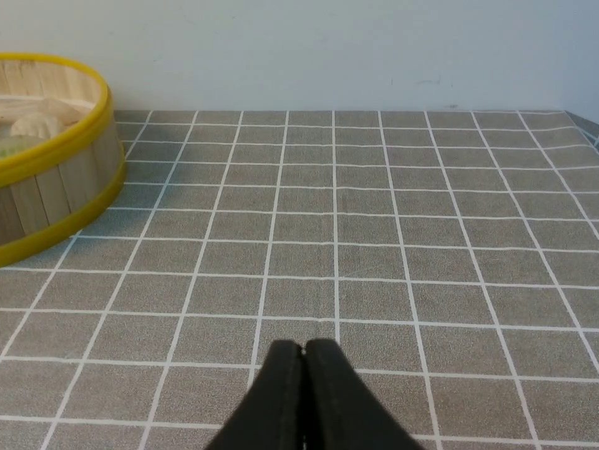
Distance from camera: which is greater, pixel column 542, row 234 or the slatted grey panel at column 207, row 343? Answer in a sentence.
No slatted grey panel in view, so I can't say.
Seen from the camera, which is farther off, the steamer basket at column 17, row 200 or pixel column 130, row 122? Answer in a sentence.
When the steamer basket at column 17, row 200 and pixel column 130, row 122 are compared by camera distance, the farther is pixel column 130, row 122.
